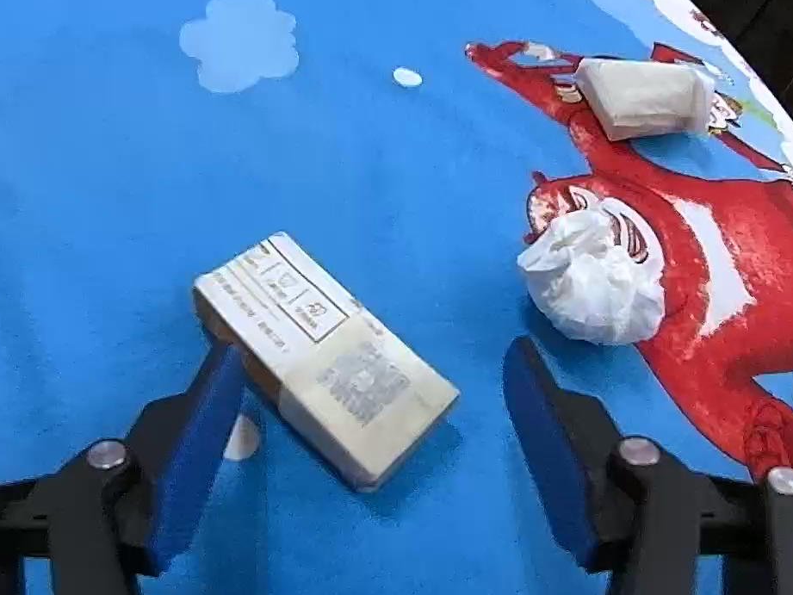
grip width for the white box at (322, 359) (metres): 0.03
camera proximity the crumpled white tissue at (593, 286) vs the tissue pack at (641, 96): crumpled white tissue
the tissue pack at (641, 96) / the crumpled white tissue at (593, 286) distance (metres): 0.13
